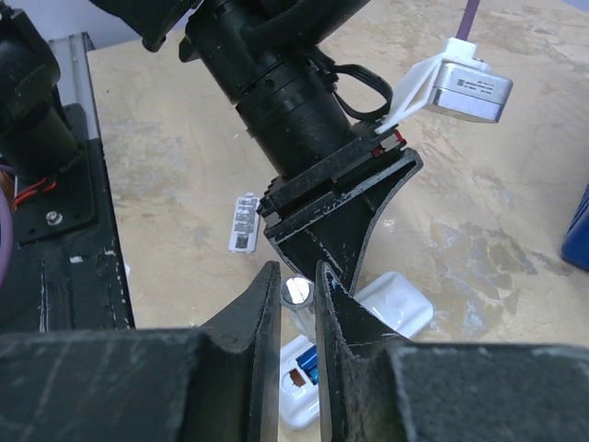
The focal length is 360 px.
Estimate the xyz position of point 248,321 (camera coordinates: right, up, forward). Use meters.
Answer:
(-0.013, -0.022, 0.085)

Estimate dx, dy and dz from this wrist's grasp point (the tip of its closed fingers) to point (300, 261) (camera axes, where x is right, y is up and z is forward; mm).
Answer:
(1, -4, 80)

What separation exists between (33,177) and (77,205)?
0.061m

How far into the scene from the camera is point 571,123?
39.2 centimetres

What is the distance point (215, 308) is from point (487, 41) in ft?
1.649

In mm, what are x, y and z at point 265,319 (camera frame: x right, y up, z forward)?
(-9, -22, 88)

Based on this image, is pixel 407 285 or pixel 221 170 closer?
pixel 407 285

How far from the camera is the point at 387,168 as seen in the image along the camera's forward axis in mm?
201

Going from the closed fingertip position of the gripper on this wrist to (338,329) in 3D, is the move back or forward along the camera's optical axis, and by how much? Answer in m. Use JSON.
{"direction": "back", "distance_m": 0.068}

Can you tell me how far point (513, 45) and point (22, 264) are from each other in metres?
0.626

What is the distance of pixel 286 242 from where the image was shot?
0.728 ft

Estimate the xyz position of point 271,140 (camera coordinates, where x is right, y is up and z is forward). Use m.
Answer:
(-0.018, 0.051, 0.213)

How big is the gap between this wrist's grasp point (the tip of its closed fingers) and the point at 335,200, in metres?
0.069

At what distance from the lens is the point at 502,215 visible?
0.326 metres

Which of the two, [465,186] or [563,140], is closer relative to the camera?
[465,186]

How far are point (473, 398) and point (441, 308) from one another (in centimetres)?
26.8

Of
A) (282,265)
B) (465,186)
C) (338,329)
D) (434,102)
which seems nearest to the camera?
(338,329)

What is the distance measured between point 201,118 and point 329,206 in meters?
0.282

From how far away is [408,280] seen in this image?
0.279 m

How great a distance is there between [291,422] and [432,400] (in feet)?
0.723

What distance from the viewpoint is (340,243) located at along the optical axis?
0.226 meters

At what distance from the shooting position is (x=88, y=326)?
27.8 cm

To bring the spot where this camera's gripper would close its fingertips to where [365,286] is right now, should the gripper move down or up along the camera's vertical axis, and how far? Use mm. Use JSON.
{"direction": "down", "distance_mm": 29}

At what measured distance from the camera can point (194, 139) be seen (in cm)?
40.4

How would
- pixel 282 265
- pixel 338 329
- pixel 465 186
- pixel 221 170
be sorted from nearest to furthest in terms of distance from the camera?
pixel 338 329 → pixel 282 265 → pixel 465 186 → pixel 221 170

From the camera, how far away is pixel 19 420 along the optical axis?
0.030 m
